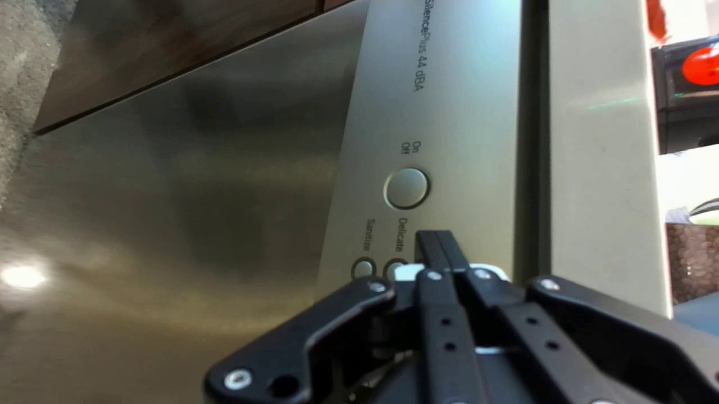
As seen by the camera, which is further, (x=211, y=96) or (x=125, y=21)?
(x=125, y=21)

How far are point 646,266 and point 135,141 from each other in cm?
43.9

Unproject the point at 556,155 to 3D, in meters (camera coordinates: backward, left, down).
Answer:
(-0.177, -0.083, -0.021)

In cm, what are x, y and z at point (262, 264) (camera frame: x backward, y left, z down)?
(-26.8, 6.5, 3.8)

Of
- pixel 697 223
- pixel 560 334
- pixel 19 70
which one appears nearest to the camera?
pixel 560 334

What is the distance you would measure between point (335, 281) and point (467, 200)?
70mm

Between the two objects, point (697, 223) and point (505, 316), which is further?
point (697, 223)

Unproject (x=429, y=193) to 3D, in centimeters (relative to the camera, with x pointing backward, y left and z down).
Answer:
(-18.5, -3.0, -0.5)

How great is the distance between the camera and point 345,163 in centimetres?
21.2

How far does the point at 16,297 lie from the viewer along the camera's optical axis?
512 mm

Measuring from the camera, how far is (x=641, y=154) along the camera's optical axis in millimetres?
161

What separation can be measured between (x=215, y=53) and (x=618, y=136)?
0.332 metres

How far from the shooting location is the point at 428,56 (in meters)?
0.213

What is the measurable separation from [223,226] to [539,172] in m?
0.217

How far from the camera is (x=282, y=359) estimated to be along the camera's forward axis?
91 millimetres

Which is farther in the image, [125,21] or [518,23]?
[125,21]

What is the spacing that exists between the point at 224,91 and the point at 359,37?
137mm

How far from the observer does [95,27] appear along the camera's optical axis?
1.952 feet

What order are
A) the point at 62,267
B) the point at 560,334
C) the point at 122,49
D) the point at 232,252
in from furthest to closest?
the point at 122,49 → the point at 62,267 → the point at 232,252 → the point at 560,334

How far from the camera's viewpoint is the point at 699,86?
1.570 feet

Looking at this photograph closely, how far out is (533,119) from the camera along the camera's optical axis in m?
0.189

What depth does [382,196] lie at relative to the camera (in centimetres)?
19.5

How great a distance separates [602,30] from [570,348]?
15.7cm
